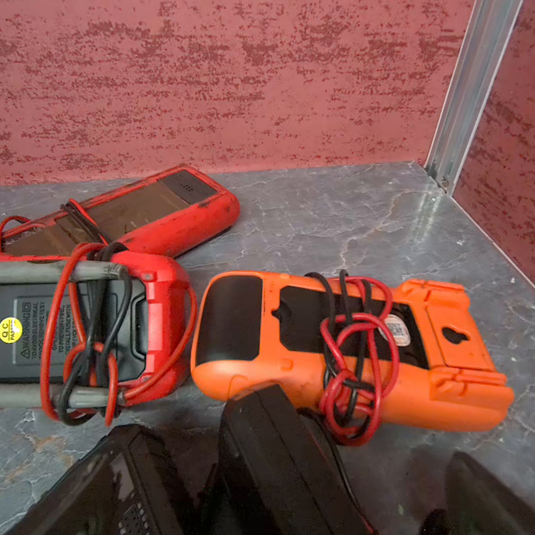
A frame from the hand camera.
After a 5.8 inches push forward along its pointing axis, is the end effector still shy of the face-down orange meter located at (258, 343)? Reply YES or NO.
NO
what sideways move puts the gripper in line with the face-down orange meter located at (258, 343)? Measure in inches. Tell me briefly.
Around 0.4 inches to the left.
